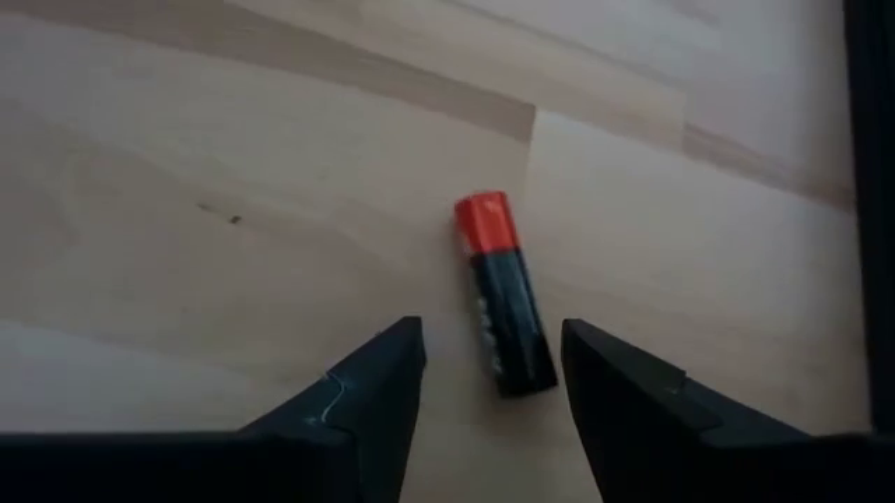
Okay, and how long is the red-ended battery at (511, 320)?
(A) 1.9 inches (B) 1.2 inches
A
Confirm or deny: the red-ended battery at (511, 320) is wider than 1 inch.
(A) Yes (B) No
B
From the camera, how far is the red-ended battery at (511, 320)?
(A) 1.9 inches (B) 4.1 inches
B
